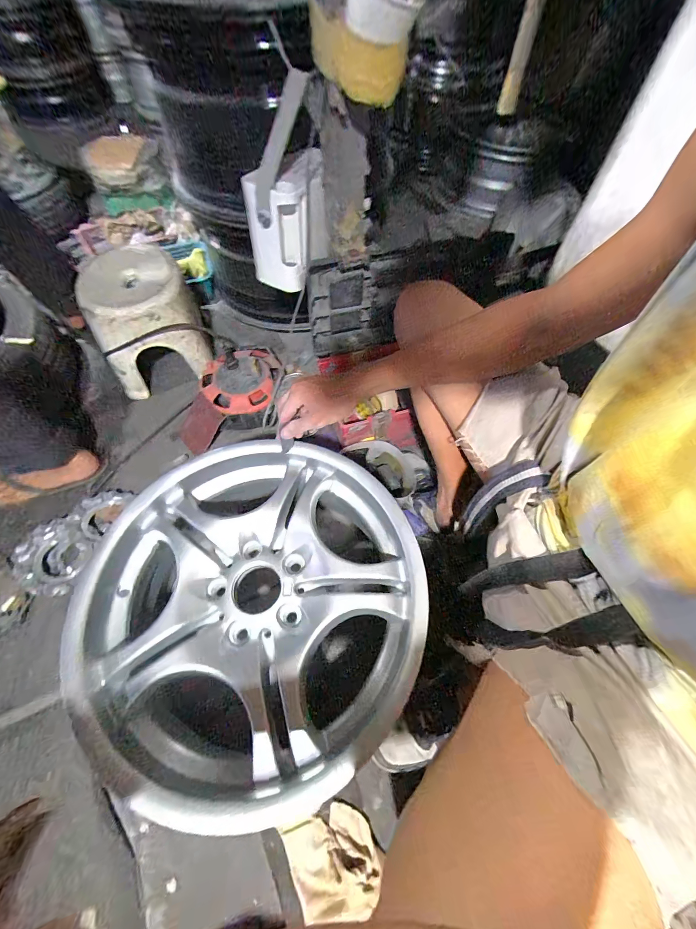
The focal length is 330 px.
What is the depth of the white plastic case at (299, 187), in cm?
57.5
